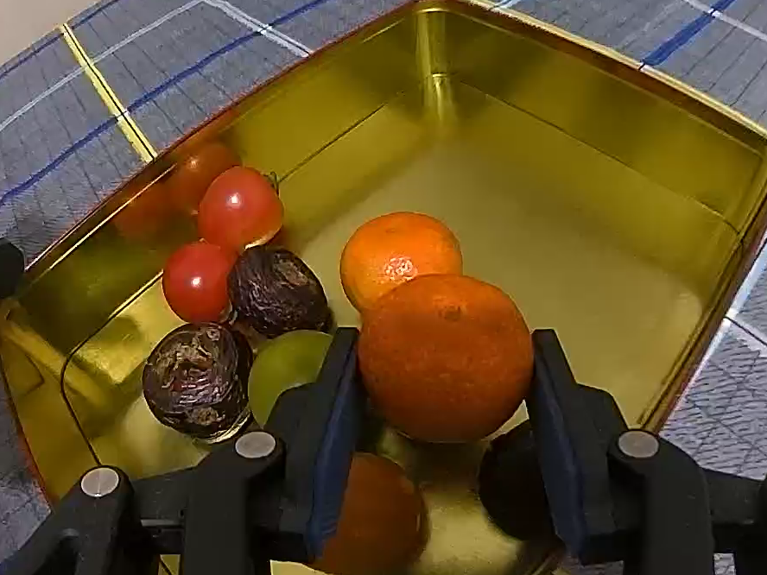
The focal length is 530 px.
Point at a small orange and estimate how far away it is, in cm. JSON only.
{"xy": [396, 248], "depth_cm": 16.2}
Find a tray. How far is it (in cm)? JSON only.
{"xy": [587, 186], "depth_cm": 21.6}
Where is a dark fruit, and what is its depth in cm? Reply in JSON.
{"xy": [275, 294], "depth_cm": 15.8}
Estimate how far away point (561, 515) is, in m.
0.073
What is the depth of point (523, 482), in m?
0.143
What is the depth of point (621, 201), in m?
0.209
